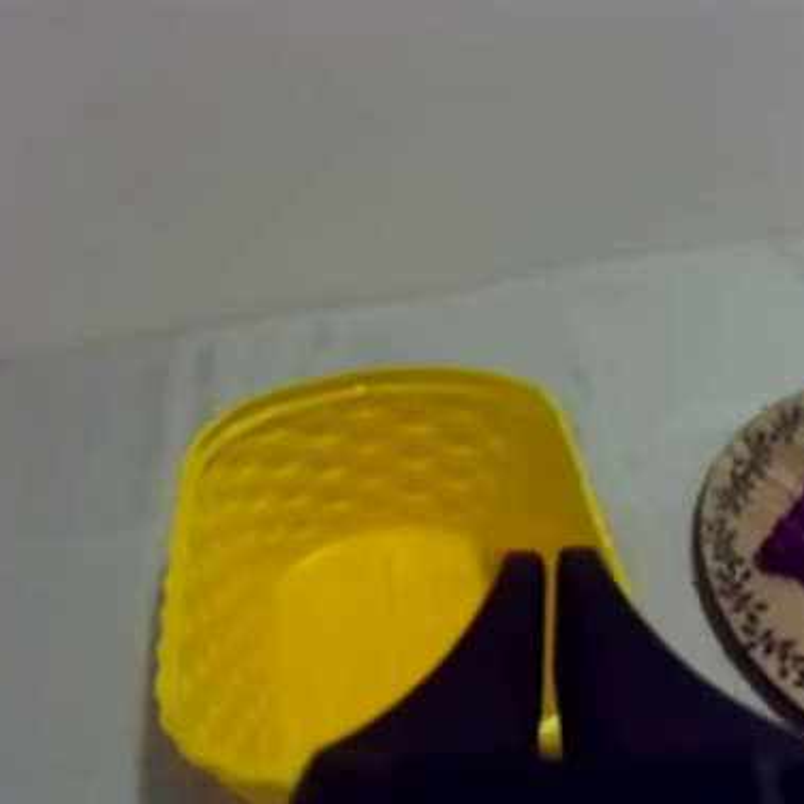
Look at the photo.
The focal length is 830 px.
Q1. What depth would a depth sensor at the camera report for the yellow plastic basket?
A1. Estimated at 19.0 inches.

